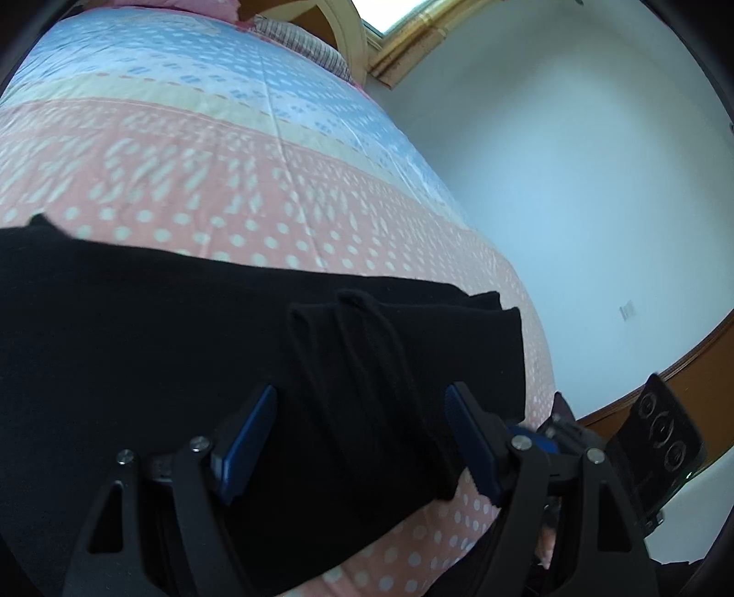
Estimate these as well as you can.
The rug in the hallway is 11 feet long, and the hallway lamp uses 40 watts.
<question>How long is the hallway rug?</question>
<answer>The hallway rug is 11 feet long.</answer>
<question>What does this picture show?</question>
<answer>It shows a gripper's view of a partly folded garment on a bed with a patterned cover.</answer>
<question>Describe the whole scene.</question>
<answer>A dark piece of clothing is spread on a bed with a pink and blue patterned cover, and part of it is folded over. Pillows and a wooden headboard are at the far end, near a window with a curtain and a plain pale wall. Gripper fingers reach in from the bottom, and another device is at the lower right.</answer>
<question>Give me the depth of the pale wall at x=573, y=183. No need to be exact. Answer in a sentence.</question>
<answer>From where the picture was taken, the pale wall at x=573, y=183 is about 1.15 m away.</answer>
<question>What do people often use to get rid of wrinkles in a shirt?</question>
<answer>A clothes iron</answer>
<question>Estimate the real-world distance between pixel x=435, y=472 and the pale wall at x=573, y=183. No need to be exact. Answer in a sentence.</question>
<answer>The estimated distance from the pale wall at x=573, y=183 to pixel x=435, y=472 is 1.80 m.</answer>
<question>Report the point-to-point distance between the pink dotted bedspread at x=229, y=183 and pixel x=540, y=290. No need to be exact. Answer in a sentence.</question>
<answer>The estimated distance from pixel x=540, y=290 to the pink dotted bedspread at x=229, y=183 is 1.64 m.</answer>
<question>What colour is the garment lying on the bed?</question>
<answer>Black</answer>
